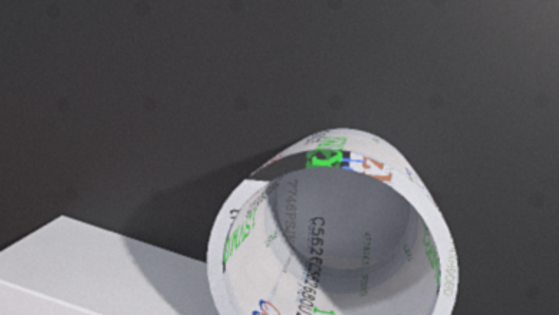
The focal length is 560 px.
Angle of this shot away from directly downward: 16°
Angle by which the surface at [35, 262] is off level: 90°
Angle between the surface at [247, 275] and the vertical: 4°
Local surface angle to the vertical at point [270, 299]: 5°
